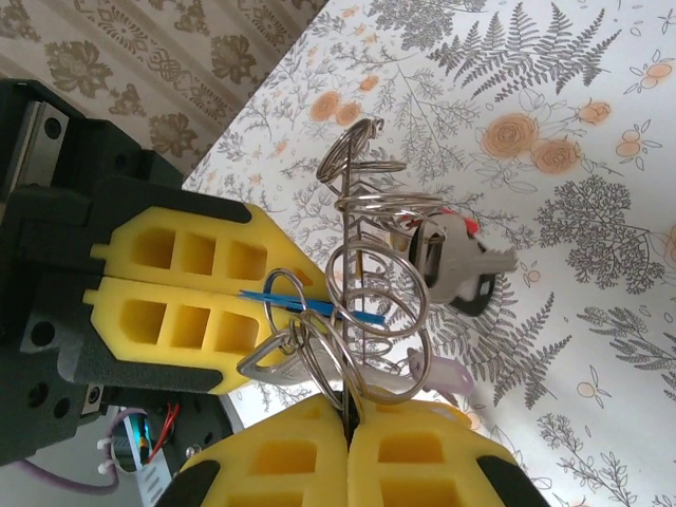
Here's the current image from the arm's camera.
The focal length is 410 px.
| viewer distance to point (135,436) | 42.3 cm |
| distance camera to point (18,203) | 10.0 cm |
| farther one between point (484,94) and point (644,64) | point (484,94) |
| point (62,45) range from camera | 48.0 cm |
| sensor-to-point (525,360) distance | 25.1 cm |
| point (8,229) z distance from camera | 9.9 cm |
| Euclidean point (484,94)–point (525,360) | 22.0 cm |
